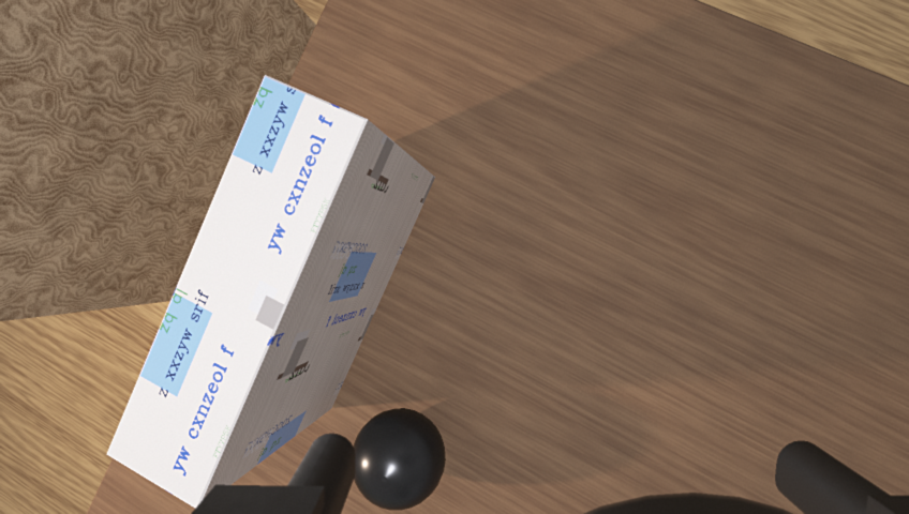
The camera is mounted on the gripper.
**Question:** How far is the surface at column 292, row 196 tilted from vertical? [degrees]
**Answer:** 90

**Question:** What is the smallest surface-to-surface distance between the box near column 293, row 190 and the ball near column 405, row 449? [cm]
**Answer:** 2.9

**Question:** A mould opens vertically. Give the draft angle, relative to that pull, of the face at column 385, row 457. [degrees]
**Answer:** 67

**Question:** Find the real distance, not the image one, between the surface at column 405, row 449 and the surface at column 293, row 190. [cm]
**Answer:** 15.8

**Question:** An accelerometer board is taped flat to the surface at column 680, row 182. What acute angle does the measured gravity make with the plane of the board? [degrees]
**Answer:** 90

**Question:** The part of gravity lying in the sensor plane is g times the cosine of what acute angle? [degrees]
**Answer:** 81

